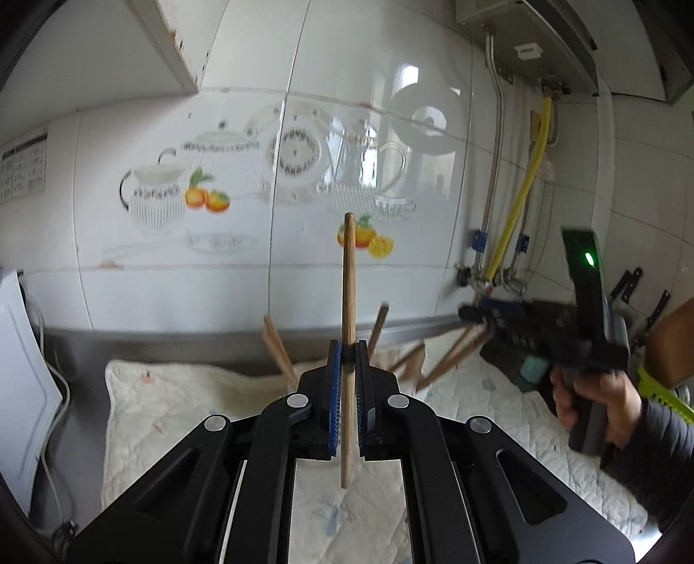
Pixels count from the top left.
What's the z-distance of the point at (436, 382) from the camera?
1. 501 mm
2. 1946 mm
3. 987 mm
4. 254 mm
1
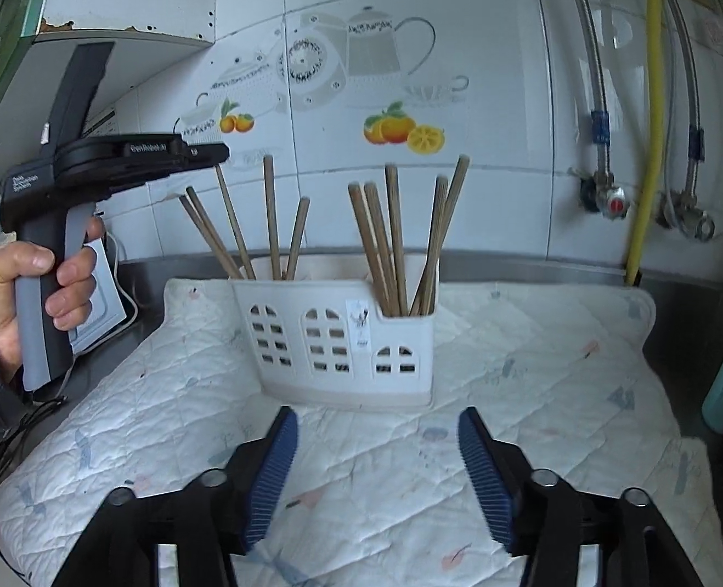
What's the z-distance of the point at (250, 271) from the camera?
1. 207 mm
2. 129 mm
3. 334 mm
3
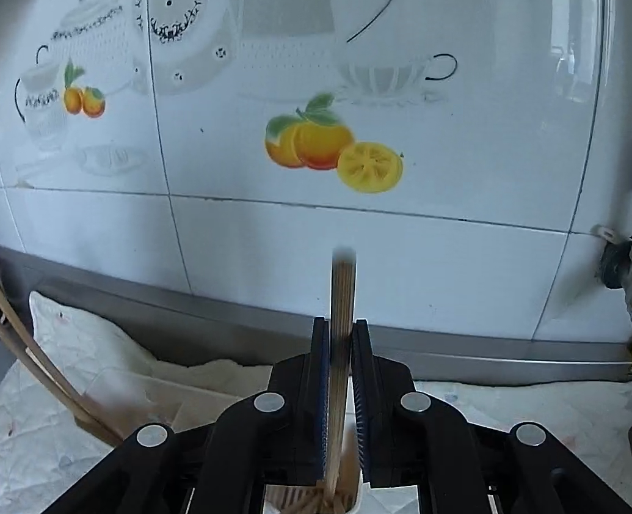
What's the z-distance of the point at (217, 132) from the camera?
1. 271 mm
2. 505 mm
1
